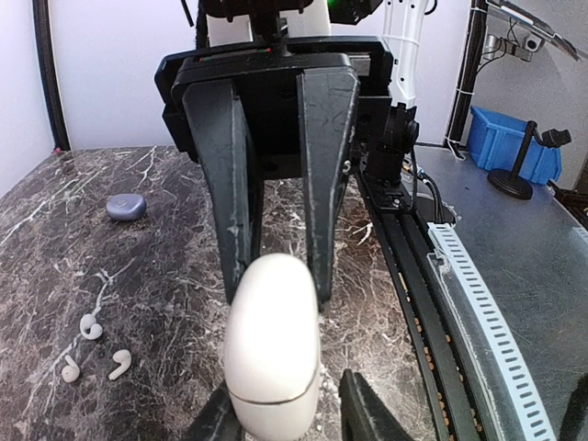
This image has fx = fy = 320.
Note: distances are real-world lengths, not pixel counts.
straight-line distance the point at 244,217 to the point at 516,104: 1.106 m
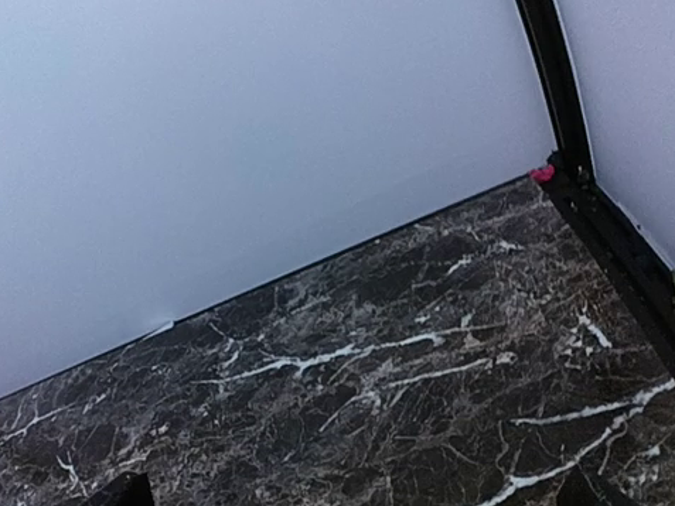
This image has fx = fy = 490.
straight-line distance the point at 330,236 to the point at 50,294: 0.419 m
